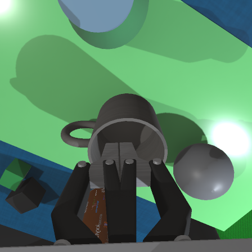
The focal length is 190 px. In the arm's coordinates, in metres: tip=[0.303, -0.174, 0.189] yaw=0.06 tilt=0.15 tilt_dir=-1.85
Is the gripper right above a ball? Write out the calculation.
Ball: at (203, 171)
Where the gripper would land: (122, 98)
Error right in the image ≈ 0.094 m
Error up in the image ≈ -0.070 m
Image right, in the arm's axes = (cos(yaw), sin(yaw)) = (cos(0.06), sin(0.06)) = (0.998, 0.060)
Image up, in the arm's axes = (-sin(yaw), cos(yaw)) = (-0.060, 0.998)
Move = error right * image right + error up * image up = 0.094 * (0.998, 0.060) + (-0.070) * (-0.060, 0.998) = (0.098, -0.064) m
New position = tip + move = (0.303, -0.174) + (0.098, -0.064) = (0.401, -0.238) m
Distance to move = sqrt(0.098^2 + (-0.064)^2) = 0.117 m
Lined up (within 0.02 m)? 0.117 >= 0.02, so no
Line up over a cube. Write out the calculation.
Cube: at (26, 195)
Where the gripper would land: (122, 98)
Error right in the image ≈ -0.150 m
Error up in the image ≈ -0.142 m
Image right, in the arm's axes = (cos(yaw), sin(yaw)) = (cos(0.06), sin(0.06)) = (0.998, 0.060)
Image up, in the arm's axes = (-sin(yaw), cos(yaw)) = (-0.060, 0.998)
Move = error right * image right + error up * image up = -0.150 * (0.998, 0.060) + (-0.142) * (-0.060, 0.998) = (-0.141, -0.151) m
New position = tip + move = (0.303, -0.174) + (-0.141, -0.151) = (0.162, -0.325) m
Distance to move = sqrt((-0.141)^2 + (-0.151)^2) = 0.207 m
Lined up before the move (within 0.02 m)? 0.207 >= 0.02, so no
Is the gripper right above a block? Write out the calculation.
Block: at (14, 174)
Where the gripper would land: (122, 98)
Error right in the image ≈ -0.160 m
Error up in the image ≈ -0.104 m
Image right, in the arm's axes = (cos(yaw), sin(yaw)) = (cos(0.06), sin(0.06)) = (0.998, 0.060)
Image up, in the arm's axes = (-sin(yaw), cos(yaw)) = (-0.060, 0.998)
Move = error right * image right + error up * image up = -0.160 * (0.998, 0.060) + (-0.104) * (-0.060, 0.998) = (-0.153, -0.113) m
New position = tip + move = (0.303, -0.174) + (-0.153, -0.113) = (0.150, -0.287) m
Distance to move = sqrt((-0.153)^2 + (-0.113)^2) = 0.190 m
Lined up (within 0.02 m)? 0.190 >= 0.02, so no
